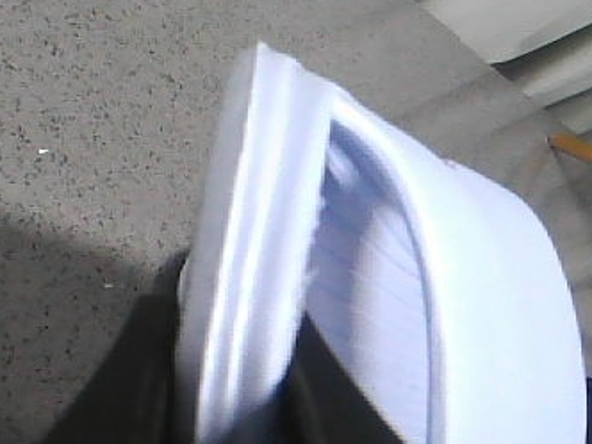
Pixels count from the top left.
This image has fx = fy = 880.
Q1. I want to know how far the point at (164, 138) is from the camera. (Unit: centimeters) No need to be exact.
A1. 43 cm

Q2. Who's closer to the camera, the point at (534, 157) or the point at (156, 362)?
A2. the point at (156, 362)

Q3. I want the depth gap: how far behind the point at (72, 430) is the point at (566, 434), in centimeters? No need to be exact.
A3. 10 cm

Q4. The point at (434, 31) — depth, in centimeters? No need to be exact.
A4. 83 cm

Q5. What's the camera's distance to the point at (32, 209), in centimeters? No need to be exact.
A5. 34 cm

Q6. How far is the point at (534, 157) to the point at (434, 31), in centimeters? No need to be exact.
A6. 19 cm

